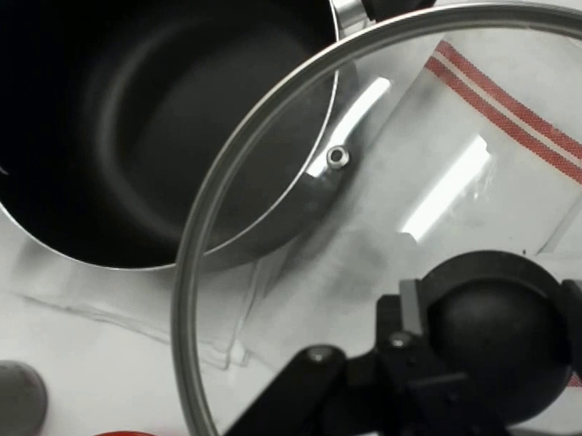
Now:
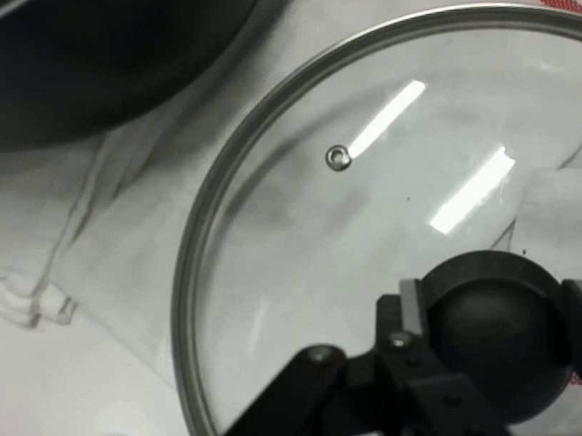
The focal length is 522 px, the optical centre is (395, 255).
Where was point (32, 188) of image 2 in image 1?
[221, 288]
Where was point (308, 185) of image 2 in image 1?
[384, 271]
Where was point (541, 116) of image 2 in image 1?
[525, 218]
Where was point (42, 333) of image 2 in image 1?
[232, 372]
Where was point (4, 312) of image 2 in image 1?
[212, 362]
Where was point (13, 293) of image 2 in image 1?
[217, 350]
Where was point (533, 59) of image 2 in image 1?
[517, 182]
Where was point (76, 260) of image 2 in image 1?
[250, 328]
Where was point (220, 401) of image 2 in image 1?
hidden
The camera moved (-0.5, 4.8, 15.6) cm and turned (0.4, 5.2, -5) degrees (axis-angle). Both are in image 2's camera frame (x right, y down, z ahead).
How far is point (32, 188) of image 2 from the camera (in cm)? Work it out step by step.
In image 1: (221, 288)
Lens distortion: small
Corrected for the turn = (221, 288) rotated by (-0.4, -5.2, 5) degrees = (164, 275)
Disparity in x = 164 - 32 = 132 px
Pixels from centre = 164 - 395 = -231 px
Depth = (focal length * move right - pixels from centre * move ahead) / disparity = (522 * (-0.5) - (-231) * 15.6) / 132 = (-261 - (-3603.6)) / 132 = 3342.6 / 132 = 25.3 cm
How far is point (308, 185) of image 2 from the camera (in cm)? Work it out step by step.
In image 1: (384, 271)
Lens distortion: small
Corrected for the turn = (384, 271) rotated by (-0.4, -5.2, 5) degrees = (335, 272)
Disparity in y = 272 - 185 = 87 px
Pixels from centre = 272 - 255 = 17 px
Depth = (focal length * move down - pixels from centre * move ahead) / disparity = (522 * 4.8 - 17 * 15.6) / 87 = (2505.6 - 265.2) / 87 = 2240.4 / 87 = 25.8 cm
